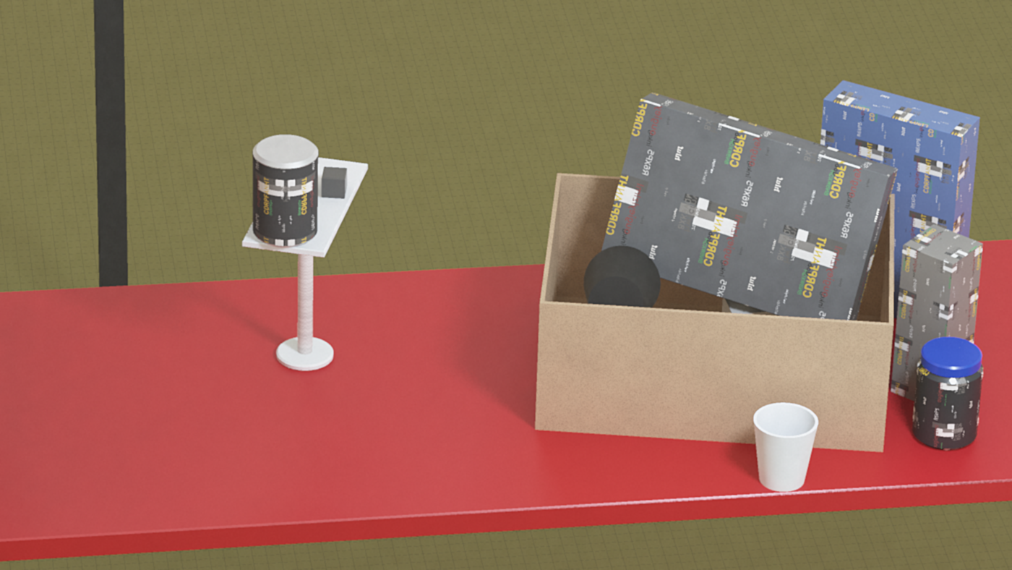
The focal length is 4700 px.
Input: I'd like to know the distance between the jar seen at <948, 393> and the cup seen at <783, 444>. Use feet.
Output: Roughly 0.7 feet
Input: More than 35 feet between the camera and the jar seen at <948, 393>? (Y/N)
Output: N
Input: Depth reading at point <704, 128> in feet?
Output: Roughly 17.9 feet
Input: Report the depth value at the cup seen at <783, 444>. Use feet.
Output: Roughly 17.3 feet
Input: Straight-line distance, the can seen at <285, 191> to the box seen at <749, 210> in feet?
Output: Roughly 1.8 feet
